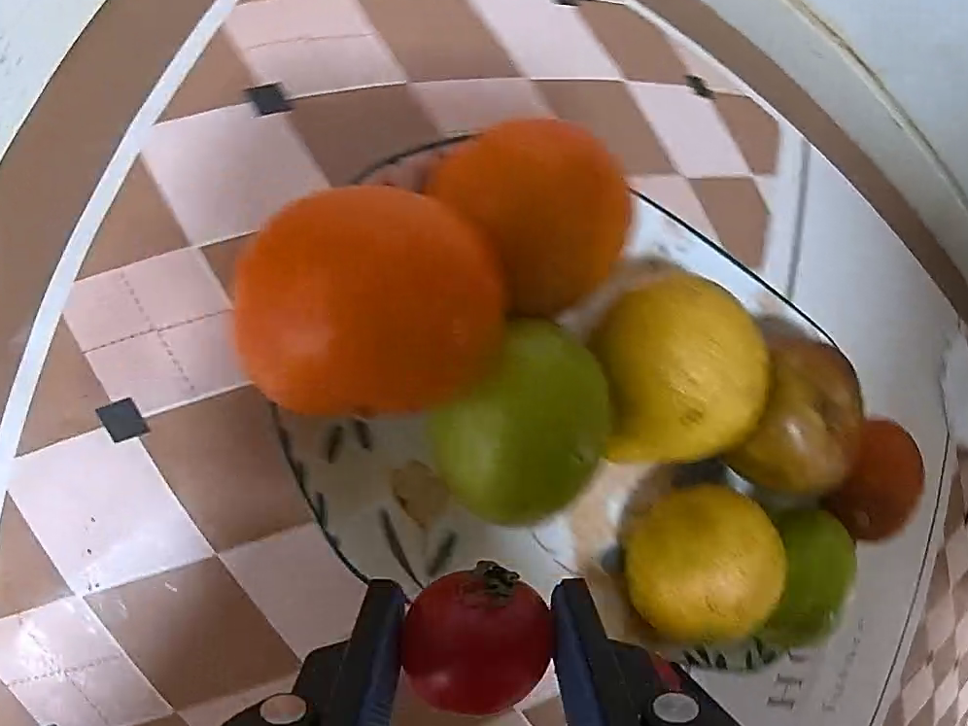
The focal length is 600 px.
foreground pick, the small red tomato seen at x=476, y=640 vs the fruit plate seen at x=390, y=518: The small red tomato
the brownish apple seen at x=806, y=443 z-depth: 188 mm
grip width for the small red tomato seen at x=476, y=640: 31 mm
